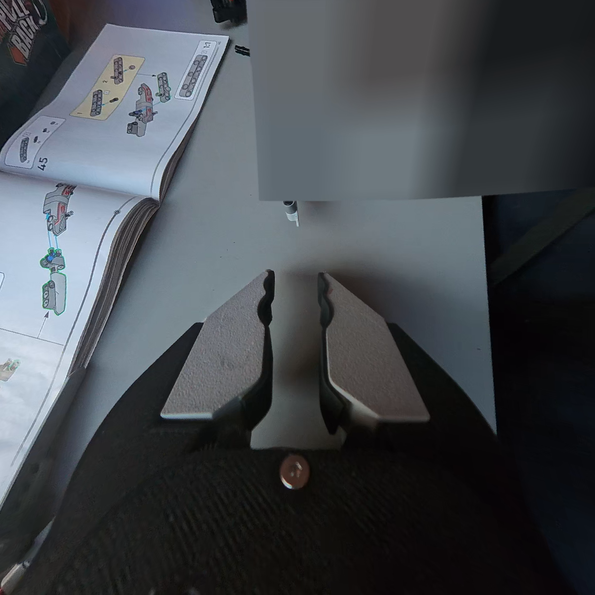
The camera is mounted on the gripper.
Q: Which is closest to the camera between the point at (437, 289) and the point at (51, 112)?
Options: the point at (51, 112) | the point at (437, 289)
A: the point at (437, 289)
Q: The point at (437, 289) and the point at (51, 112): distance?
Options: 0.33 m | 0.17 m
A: 0.33 m
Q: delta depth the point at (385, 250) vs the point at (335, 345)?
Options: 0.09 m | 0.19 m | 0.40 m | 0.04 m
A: 0.09 m
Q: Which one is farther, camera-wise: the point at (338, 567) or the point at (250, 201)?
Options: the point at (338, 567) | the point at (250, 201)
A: the point at (250, 201)
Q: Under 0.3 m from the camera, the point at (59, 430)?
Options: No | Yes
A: Yes
